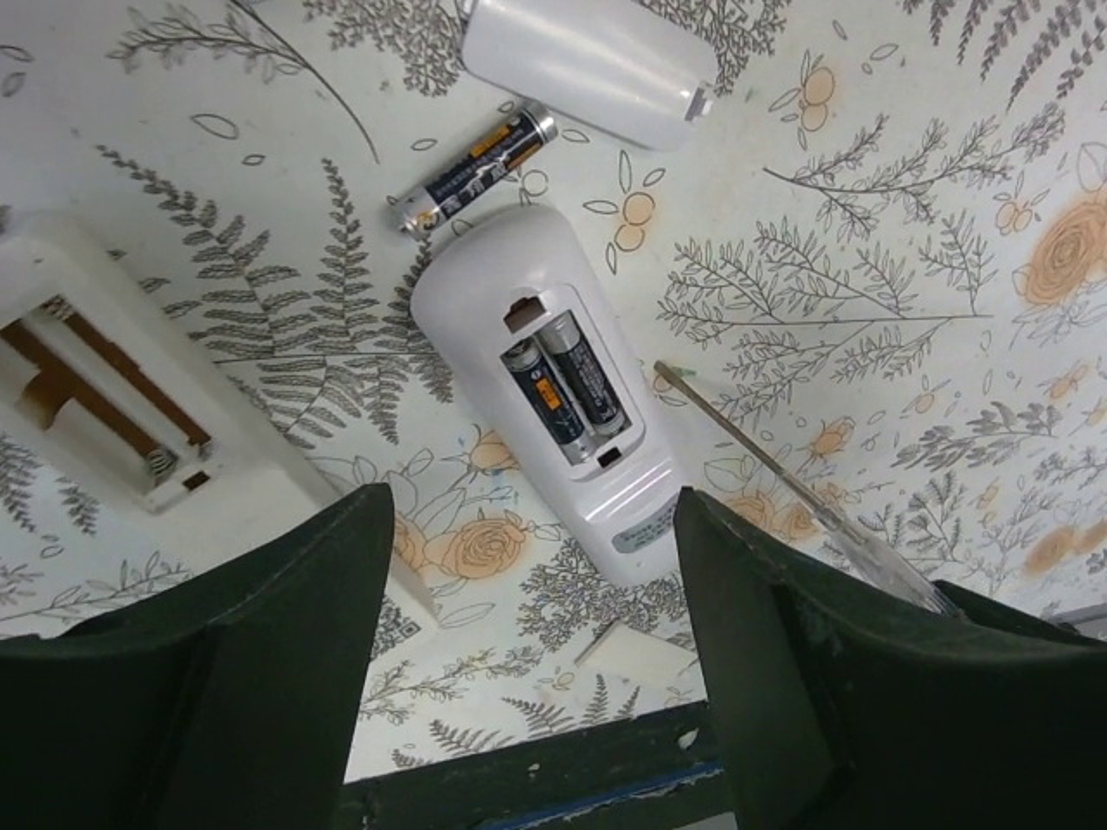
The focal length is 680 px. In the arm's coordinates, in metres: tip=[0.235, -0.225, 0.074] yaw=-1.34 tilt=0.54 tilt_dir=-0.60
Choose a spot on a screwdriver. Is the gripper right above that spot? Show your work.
Screwdriver: at (870, 554)
Spot straight below the gripper: (464, 403)
Offset right in the image ≈ 0.107 m
Offset up in the image ≈ -0.046 m
Image right, in the arm's axes = (cos(yaw), sin(yaw)) = (cos(-1.34), sin(-1.34)) = (0.229, -0.973)
Image up, in the arm's axes = (-sin(yaw), cos(yaw)) = (0.973, 0.229)
Move = offset right × image right + offset up × image up = 0.107 × (0.229, -0.973) + (-0.046) × (0.973, 0.229) = (-0.020, -0.115) m
Target = tip + move = (0.235, -0.225) + (-0.020, -0.115) = (0.215, -0.340) m
Length of the move = √((-0.020)² + (-0.115)²) = 0.117 m
Lined up (within 0.02 m)? 0.117 ≥ 0.02, so no
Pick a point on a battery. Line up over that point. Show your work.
Battery: at (528, 130)
Spot straight below the gripper: (464, 403)
Offset right in the image ≈ 0.017 m
Offset up in the image ≈ 0.071 m
Image right, in the arm's axes = (cos(yaw), sin(yaw)) = (cos(-1.34), sin(-1.34)) = (0.229, -0.973)
Image up, in the arm's axes = (-sin(yaw), cos(yaw)) = (0.973, 0.229)
Move = offset right × image right + offset up × image up = 0.017 × (0.229, -0.973) + 0.071 × (0.973, 0.229) = (0.073, 0.000) m
Target = tip + move = (0.235, -0.225) + (0.073, 0.000) = (0.308, -0.225) m
Length of the move = √(0.073² + 0.000²) = 0.073 m
Already lined up (within 0.02 m)? 0.073 ≥ 0.02, so no
